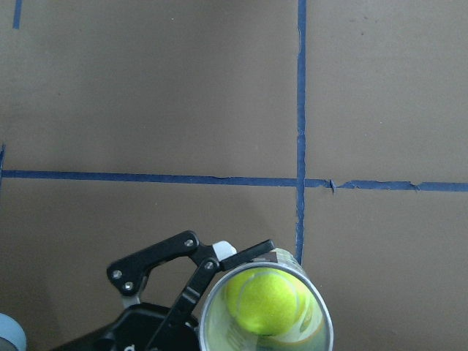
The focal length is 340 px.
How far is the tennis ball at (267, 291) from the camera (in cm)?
23.0
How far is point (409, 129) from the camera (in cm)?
39.4
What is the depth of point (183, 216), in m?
0.414
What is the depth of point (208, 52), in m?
0.432
